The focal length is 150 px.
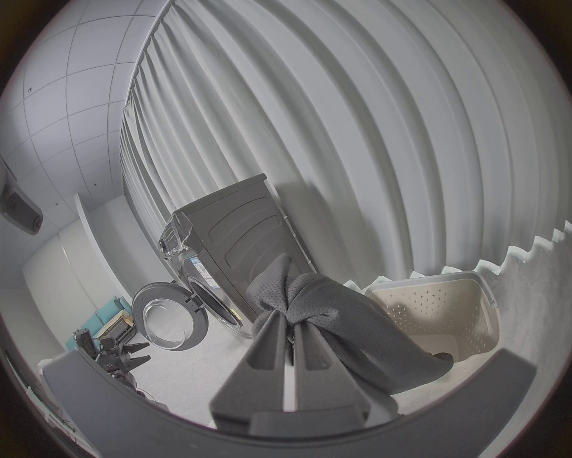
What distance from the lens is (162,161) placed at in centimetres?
119.0

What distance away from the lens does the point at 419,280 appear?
37.1 centimetres

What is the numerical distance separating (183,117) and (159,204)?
1.032 m

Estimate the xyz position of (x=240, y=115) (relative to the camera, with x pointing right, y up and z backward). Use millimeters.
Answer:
(-235, 581, -669)

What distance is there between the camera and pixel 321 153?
62.7 cm

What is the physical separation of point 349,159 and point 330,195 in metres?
0.174

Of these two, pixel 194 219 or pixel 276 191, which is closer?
pixel 194 219

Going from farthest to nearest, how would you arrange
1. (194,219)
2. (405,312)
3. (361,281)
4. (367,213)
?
(361,281)
(367,213)
(405,312)
(194,219)

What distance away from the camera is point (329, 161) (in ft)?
2.101

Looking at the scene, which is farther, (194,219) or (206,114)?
(206,114)

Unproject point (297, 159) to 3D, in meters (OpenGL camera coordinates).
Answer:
(0.051, 0.320, -0.676)

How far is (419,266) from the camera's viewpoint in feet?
2.092

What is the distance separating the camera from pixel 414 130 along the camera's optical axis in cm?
38.8

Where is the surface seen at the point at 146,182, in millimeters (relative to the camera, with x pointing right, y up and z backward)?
(-1601, 532, -1350)

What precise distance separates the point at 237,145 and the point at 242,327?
931mm

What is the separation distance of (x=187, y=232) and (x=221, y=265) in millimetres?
130

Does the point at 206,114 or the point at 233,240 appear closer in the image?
the point at 233,240

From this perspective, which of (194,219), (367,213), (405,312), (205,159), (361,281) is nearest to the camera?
(194,219)

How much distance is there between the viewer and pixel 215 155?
0.920m

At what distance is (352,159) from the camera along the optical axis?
585mm

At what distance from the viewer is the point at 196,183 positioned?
1124 mm

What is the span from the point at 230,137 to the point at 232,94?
0.786 ft

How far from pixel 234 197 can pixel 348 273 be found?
716 mm
